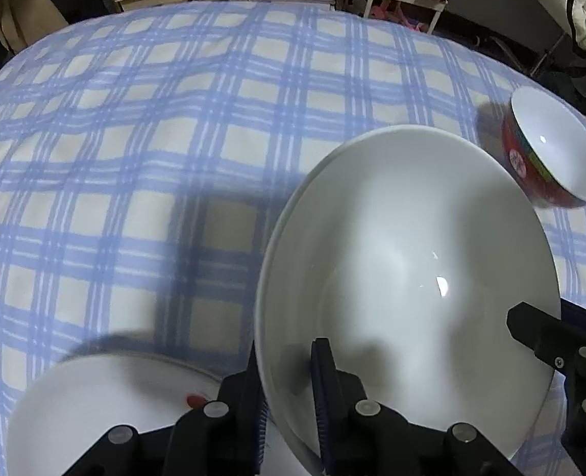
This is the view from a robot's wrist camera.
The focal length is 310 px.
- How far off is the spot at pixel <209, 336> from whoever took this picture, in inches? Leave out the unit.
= 6.3
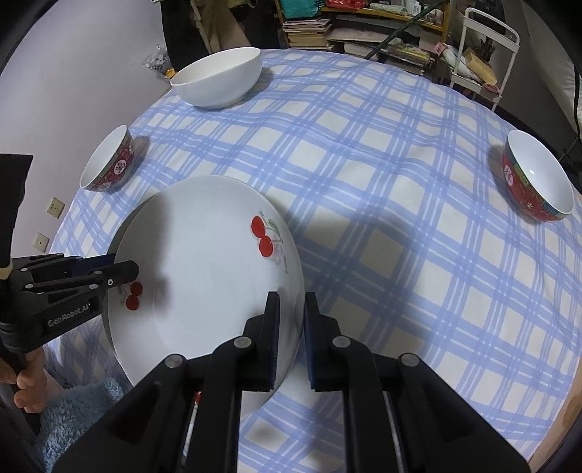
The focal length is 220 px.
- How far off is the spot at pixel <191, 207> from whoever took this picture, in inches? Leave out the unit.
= 6.6
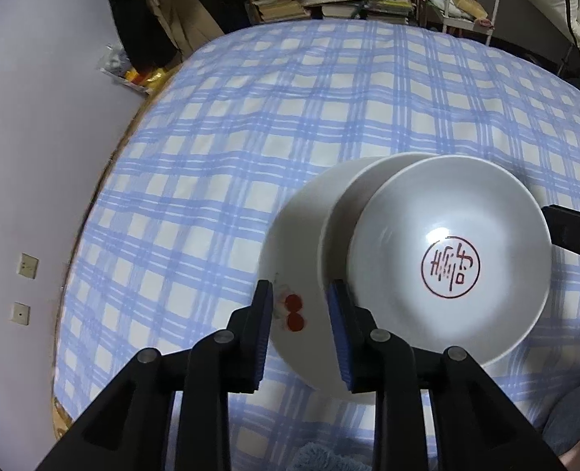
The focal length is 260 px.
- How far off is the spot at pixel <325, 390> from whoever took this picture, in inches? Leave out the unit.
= 5.9
